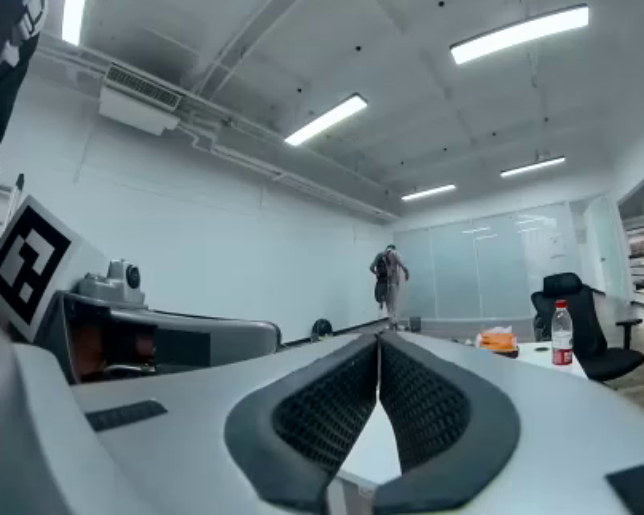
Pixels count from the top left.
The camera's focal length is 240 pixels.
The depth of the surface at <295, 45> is 2.24 m.
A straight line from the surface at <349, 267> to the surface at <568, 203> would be 5.08 m long.
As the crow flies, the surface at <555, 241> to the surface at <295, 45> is 5.80 m.
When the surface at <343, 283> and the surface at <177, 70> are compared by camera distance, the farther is the surface at <343, 283>.
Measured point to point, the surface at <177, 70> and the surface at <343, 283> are 4.68 m apart.
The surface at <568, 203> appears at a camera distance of 3.29 m.
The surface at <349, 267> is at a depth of 5.45 m.
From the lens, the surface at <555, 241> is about 3.51 m away.
